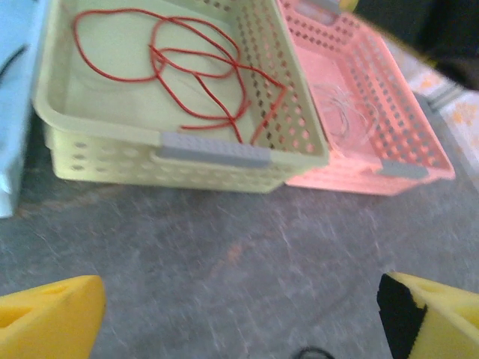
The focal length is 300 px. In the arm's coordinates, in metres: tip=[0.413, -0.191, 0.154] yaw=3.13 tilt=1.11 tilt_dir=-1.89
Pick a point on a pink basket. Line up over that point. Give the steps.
Pink basket: pixel (390, 152)
Spot straight below the gripper: (138, 330)
Error right in the picture ≈ 0.306 m
Error up in the picture ≈ 0.238 m
Picture right, in the arm's axes = (cos(yaw), sin(yaw)) = (cos(3.13), sin(3.13)) = (-1.000, 0.012)
Picture up, in the arm's axes = (-sin(yaw), cos(yaw)) = (-0.012, -1.000)
Move = error right * picture right + error up * picture up = 0.306 * (-1.000, 0.012) + 0.238 * (-0.012, -1.000) = (-0.309, -0.234) m
New position = tip + move = (0.413, -0.191) + (-0.309, -0.234) = (0.104, -0.425) m
Length of the move = sqrt((-0.309)^2 + (-0.234)^2) = 0.388 m
Lined up already (within 0.02 m)? 0.388 >= 0.02, so no
